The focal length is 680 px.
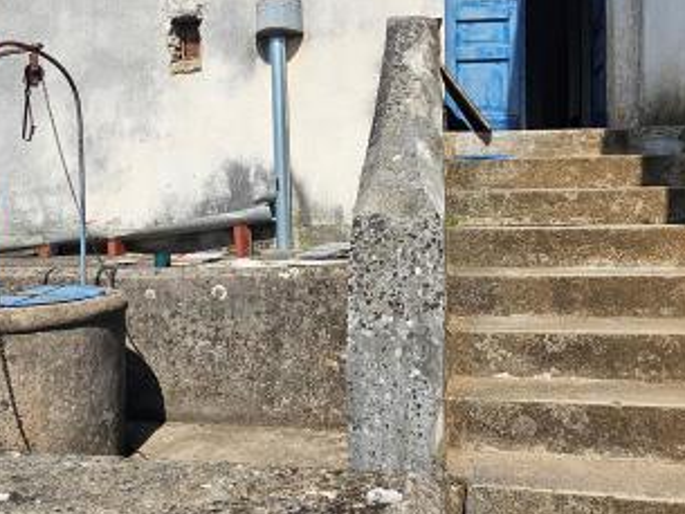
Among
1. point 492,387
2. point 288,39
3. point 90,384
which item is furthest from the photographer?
point 288,39

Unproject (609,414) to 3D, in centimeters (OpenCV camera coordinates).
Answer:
(91, 53, 237)

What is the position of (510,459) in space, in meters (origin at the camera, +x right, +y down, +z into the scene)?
(0.57, 0.68, 2.38)

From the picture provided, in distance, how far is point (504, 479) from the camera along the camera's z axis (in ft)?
7.27

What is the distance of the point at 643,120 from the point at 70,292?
175 inches

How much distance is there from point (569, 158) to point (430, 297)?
225 centimetres

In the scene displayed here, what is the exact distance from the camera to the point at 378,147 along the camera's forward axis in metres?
2.53

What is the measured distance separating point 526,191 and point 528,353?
117cm

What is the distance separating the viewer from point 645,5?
5369 mm

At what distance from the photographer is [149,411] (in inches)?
157

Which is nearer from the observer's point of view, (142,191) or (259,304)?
(259,304)

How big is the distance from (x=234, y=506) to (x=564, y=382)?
6.37 feet

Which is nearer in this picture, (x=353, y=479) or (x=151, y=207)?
(x=353, y=479)

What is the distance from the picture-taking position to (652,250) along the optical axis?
3.20m

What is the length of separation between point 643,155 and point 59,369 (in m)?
3.24

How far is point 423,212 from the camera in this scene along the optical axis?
214 centimetres

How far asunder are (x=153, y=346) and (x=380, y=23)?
3650mm

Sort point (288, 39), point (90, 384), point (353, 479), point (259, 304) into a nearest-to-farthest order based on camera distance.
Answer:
point (353, 479), point (90, 384), point (259, 304), point (288, 39)

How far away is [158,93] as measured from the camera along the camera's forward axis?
655cm

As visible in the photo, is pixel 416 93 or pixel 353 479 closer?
pixel 353 479

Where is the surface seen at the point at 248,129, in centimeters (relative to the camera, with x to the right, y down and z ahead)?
(-90, -123, 637)

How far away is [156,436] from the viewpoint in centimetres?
376

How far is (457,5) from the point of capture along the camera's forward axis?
602cm
